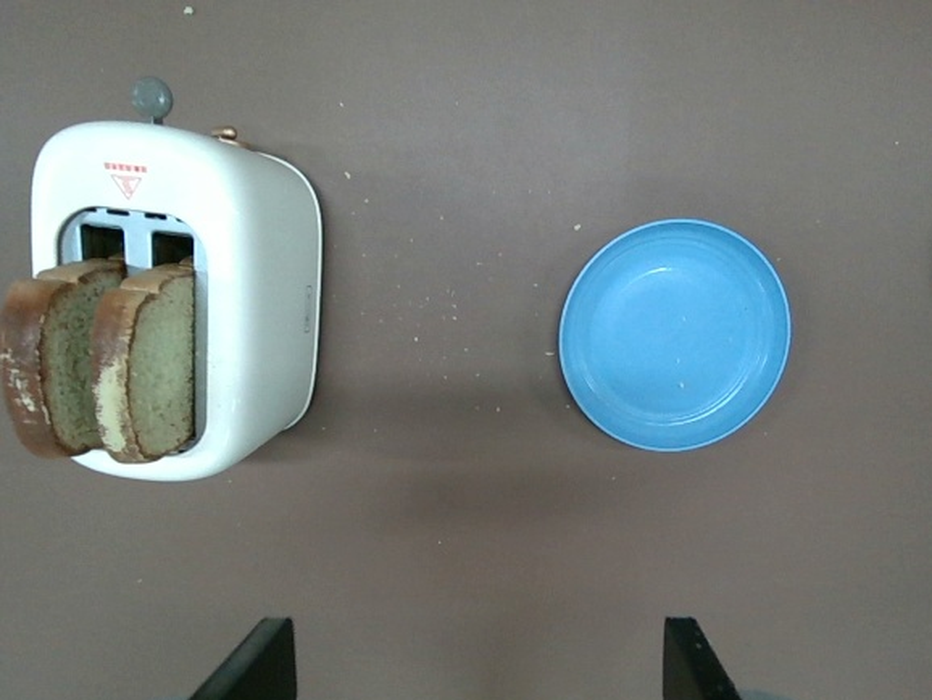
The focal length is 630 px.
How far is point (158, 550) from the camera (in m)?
0.585
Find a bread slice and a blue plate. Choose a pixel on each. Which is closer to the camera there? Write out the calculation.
Bread slice: at (49, 310), depth ≈ 31.6 cm
Blue plate: at (674, 329), depth ≈ 54.6 cm
Depths: 31.6 < 54.6
Closer to the camera: bread slice
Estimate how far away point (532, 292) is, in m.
0.541
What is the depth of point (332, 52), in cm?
49.5
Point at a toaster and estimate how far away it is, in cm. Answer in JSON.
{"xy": [155, 194], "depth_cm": 36.3}
